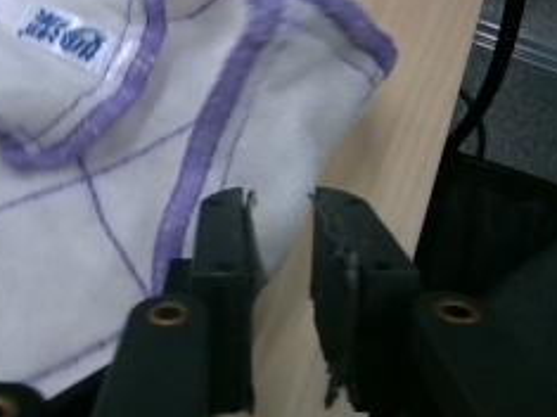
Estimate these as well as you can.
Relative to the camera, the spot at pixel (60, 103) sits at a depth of 5.4 in.
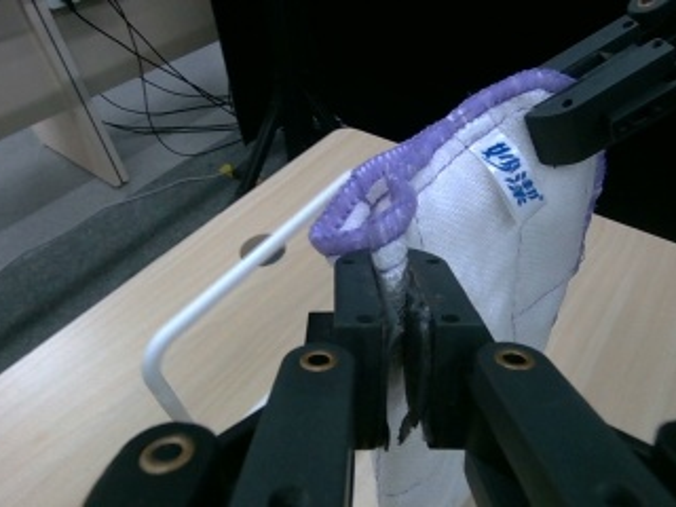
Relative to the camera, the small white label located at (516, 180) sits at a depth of 5.3 in.
